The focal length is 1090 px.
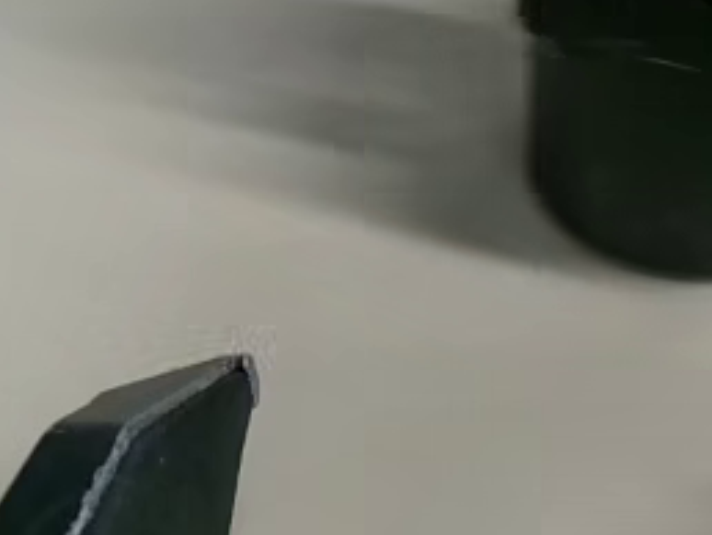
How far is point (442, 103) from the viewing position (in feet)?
0.57

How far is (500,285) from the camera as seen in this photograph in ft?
0.48

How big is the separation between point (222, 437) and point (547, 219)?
75 millimetres

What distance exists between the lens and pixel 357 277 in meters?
0.15

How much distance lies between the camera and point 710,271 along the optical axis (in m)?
0.14

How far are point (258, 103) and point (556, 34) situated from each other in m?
0.07

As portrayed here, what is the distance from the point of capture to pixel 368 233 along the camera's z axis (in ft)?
0.51

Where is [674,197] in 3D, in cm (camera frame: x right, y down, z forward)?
(4.1, -0.9, 13.5)

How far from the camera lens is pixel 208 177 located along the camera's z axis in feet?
0.55

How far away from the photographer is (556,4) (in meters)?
0.11

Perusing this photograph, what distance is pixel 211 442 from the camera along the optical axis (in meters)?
0.09

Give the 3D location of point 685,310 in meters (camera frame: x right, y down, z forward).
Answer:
(0.044, 0.006, 0.140)

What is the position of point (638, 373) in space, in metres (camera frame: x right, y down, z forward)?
(0.036, 0.013, 0.133)

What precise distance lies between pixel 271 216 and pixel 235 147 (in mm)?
17

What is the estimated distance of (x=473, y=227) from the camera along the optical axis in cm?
15.5
